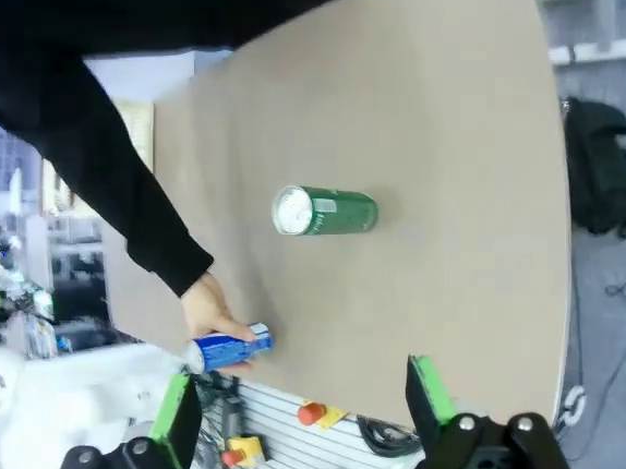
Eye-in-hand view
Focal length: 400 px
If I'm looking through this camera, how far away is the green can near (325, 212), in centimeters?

Close to 40.3cm.

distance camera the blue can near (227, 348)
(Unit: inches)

The blue can near (227, 348) sits about 22.0in away.

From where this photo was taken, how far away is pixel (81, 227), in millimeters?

Depth: 3693mm.

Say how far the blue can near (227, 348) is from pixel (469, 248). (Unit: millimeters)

Around 367mm.

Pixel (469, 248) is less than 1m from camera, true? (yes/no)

yes

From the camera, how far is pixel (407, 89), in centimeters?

45.0cm from the camera.

